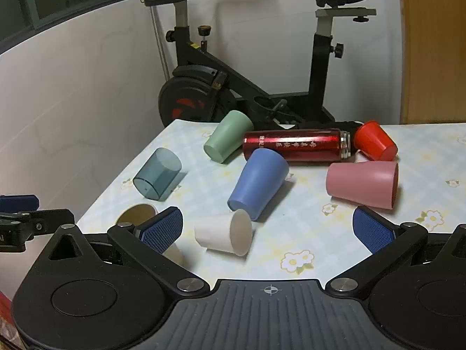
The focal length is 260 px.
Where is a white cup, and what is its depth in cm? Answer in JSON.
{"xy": [224, 233], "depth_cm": 32.2}
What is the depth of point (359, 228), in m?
0.12
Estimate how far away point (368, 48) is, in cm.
104.3
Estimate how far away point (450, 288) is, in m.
0.05
